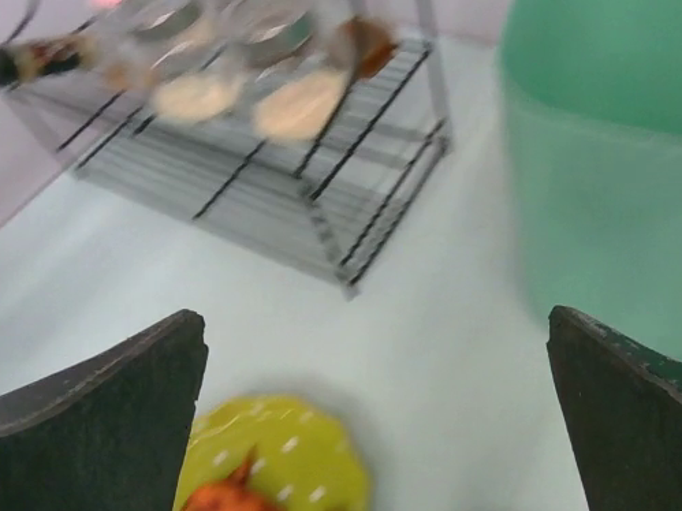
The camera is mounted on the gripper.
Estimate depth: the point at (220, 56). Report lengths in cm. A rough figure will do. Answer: 51 cm.
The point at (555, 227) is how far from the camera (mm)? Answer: 341 mm.
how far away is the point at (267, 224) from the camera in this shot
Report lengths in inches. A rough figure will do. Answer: 25 in.
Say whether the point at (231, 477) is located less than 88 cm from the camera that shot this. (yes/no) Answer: Yes.
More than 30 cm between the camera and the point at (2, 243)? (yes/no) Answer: Yes.
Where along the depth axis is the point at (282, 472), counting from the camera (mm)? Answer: 469 mm.
